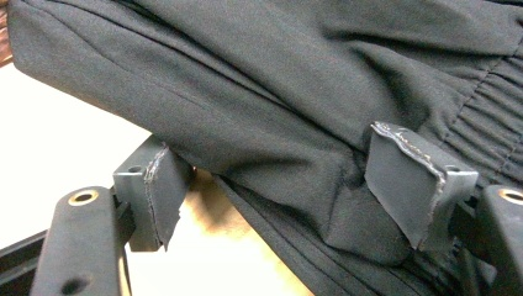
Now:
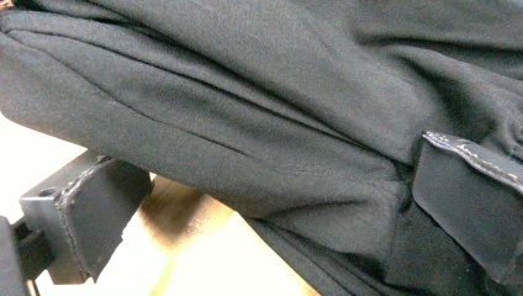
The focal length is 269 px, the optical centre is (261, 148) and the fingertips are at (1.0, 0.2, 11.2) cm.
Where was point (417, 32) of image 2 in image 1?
[484, 28]
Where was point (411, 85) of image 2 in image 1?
[471, 67]
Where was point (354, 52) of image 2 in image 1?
[416, 33]
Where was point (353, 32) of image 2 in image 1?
[421, 18]
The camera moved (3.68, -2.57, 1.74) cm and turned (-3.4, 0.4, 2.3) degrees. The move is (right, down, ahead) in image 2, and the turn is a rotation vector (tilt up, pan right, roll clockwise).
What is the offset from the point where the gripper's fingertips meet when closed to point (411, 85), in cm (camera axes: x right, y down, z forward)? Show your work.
Match in image 1: (471, 67)
Lens distortion: small
Corrected for the turn = (471, 67) rotated by (3.4, -0.4, -2.3) degrees = (469, 41)
Disparity in x = 469 - 411 = 58 px
Pixels from centre = 469 - 261 = 208 px
Depth = (focal length · move right - pixels from centre · move ahead) / disparity = (269 · 3.68 - 208 · 1.74) / 58 = (989.92 - 361.92) / 58 = 628 / 58 = 10.8 cm
Right of the camera = (x - centre x) · depth / focal length = (411 - 261) · 10.8 / 269 = 6.0 cm
Down from the camera = (y - centre y) · depth / focal length = (85 - 148) · 10.8 / 269 = -2.5 cm
From the fingertips = (right, down, depth) - fingertips = (6.0, -2.5, 10.8) - (1.0, 0.2, 11.2) = (5.0, -2.7, -0.4) cm
Would closing now pinch that exact spot? no
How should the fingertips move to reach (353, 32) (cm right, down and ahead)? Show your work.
Match in image 1: (421, 18)
Lens distortion: small
Corrected for the turn = (421, 18) rotated by (3.4, -0.4, -2.3) degrees = (418, -8)
Disparity in x = 418 - 353 = 65 px
Pixels from centre = 418 - 261 = 157 px
Depth = (focal length · move right - pixels from centre · move ahead) / disparity = (269 · 3.68 - 157 · 1.74) / 65 = (989.92 - 273.18) / 65 = 716.74 / 65 = 11.0 cm
Right of the camera = (x - centre x) · depth / focal length = (353 - 261) · 11.0 / 269 = 3.8 cm
Down from the camera = (y - centre y) · depth / focal length = (32 - 148) · 11.0 / 269 = -4.7 cm
From the fingertips = (right, down, depth) - fingertips = (3.8, -4.7, 11.0) - (1.0, 0.2, 11.2) = (2.8, -4.9, -0.2) cm
Would closing now pinch that exact spot? no
